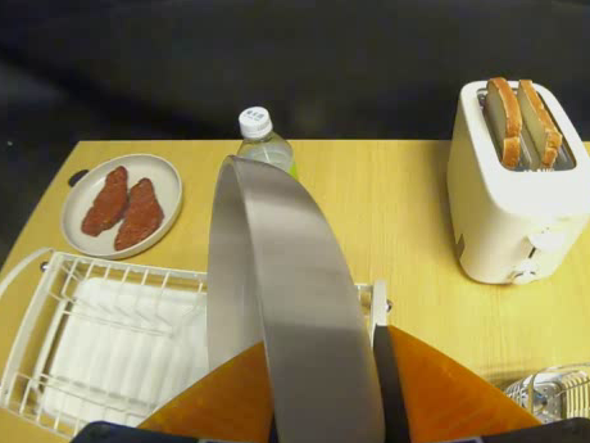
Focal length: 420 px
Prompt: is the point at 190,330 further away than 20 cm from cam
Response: yes

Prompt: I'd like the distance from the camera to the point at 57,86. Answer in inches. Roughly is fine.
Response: about 25 in

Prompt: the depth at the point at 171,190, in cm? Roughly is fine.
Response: about 58 cm

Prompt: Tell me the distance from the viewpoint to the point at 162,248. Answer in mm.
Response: about 539 mm

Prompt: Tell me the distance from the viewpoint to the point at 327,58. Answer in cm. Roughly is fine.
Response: about 58 cm

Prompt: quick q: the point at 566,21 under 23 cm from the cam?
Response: no

